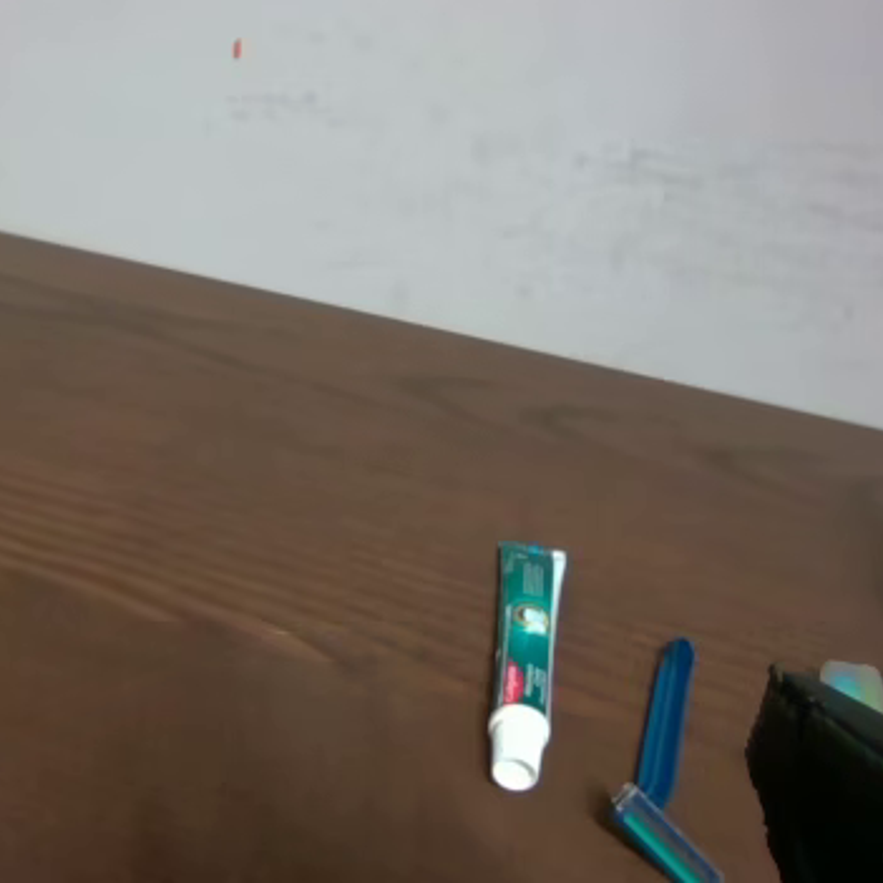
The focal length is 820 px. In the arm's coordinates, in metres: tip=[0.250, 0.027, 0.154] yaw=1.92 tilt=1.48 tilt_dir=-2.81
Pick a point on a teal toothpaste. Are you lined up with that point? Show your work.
Teal toothpaste: at (529, 564)
Where the gripper would land if it went straight down: below the image
Gap right in the image ≈ 0.111 m
Gap up in the image ≈ 0.223 m
Image right, in the arm's axes = (cos(yaw), sin(yaw)) = (cos(1.92), sin(1.92)) = (-0.342, 0.940)
Image up, in the arm's axes = (-sin(yaw), cos(yaw)) = (-0.940, -0.342)
Move = gap right × image right + gap up × image up = 0.111 × (-0.342, 0.940) + 0.223 × (-0.940, -0.342) = (-0.248, 0.028) m
Target = tip + move = (0.250, 0.027) + (-0.248, 0.028) = (0.002, 0.055) m
Distance to move = √((-0.248)² + 0.028²) = 0.250 m
Lined up (within 0.02 m)? 0.250 ≥ 0.02, so no
